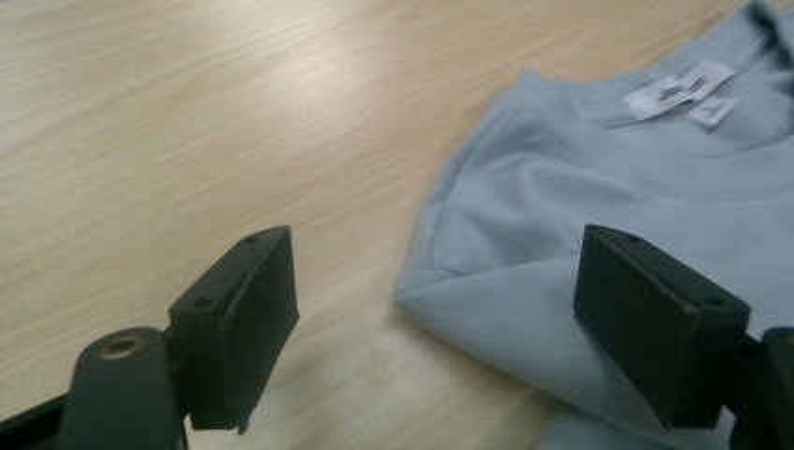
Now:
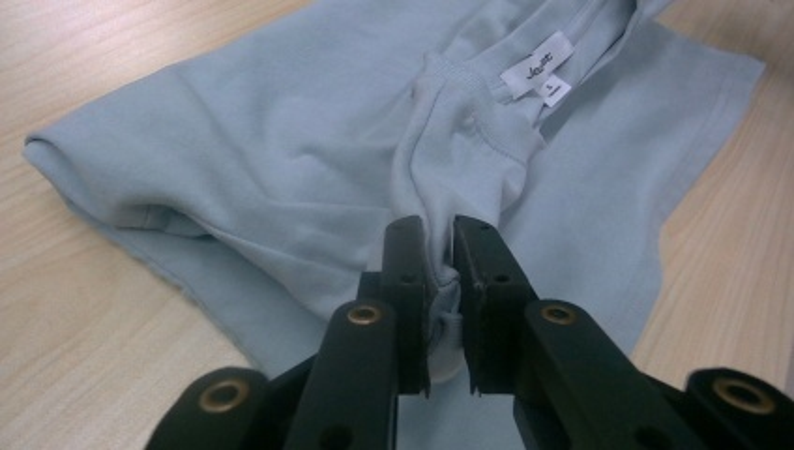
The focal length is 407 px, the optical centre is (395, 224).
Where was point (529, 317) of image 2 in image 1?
on the gripper
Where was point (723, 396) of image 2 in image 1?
on the gripper
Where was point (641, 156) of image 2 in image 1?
out of view
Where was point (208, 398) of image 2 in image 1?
on the gripper
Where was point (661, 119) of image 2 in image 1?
out of view
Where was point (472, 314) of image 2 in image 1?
on the gripper
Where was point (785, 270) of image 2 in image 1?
out of view
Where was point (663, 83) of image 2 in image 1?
out of view
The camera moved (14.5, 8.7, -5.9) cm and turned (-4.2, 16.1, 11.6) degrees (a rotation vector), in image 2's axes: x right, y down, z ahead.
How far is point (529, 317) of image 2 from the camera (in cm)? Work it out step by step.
In image 1: it moves with the camera, so can't triangulate
Depth by eye: about 7.0 cm
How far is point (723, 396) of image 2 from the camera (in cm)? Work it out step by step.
In image 1: it moves with the camera, so can't triangulate
Depth by eye: about 5.5 cm
